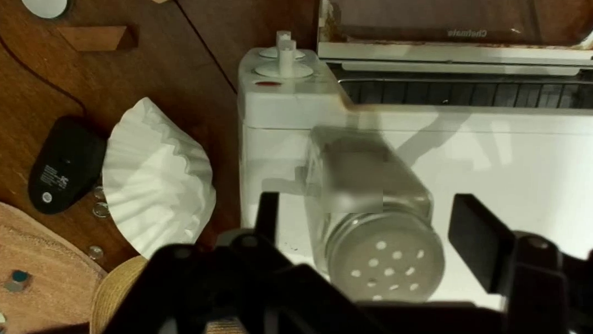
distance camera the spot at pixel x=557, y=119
23.4 centimeters
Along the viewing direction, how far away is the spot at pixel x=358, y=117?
22.7 centimeters
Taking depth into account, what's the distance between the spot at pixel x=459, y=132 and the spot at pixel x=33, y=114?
41.0 centimeters
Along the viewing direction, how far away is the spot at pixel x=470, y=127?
23.4 centimeters
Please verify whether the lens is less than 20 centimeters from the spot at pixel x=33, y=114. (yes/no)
No
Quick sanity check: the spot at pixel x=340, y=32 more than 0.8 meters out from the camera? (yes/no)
No
